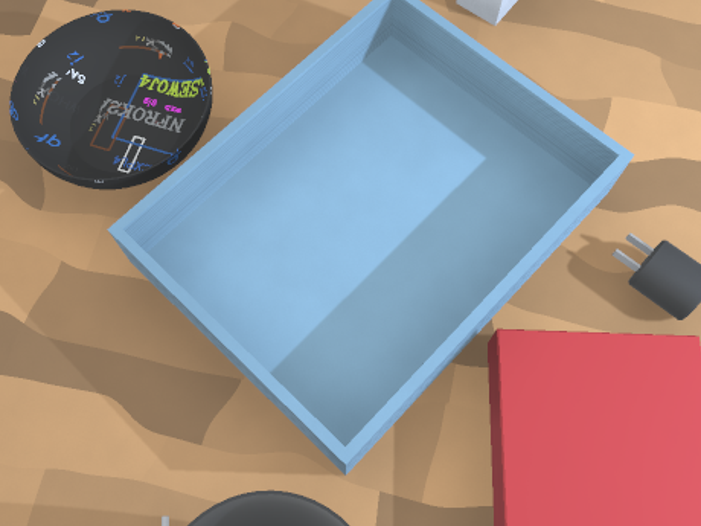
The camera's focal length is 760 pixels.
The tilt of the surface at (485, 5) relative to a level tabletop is 90 deg.
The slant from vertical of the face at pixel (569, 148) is 0 deg.
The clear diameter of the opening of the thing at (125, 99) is 11 cm.
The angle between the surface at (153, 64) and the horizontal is 35 deg.
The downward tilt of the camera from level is 68 deg.
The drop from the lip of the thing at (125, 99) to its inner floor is 3 cm.
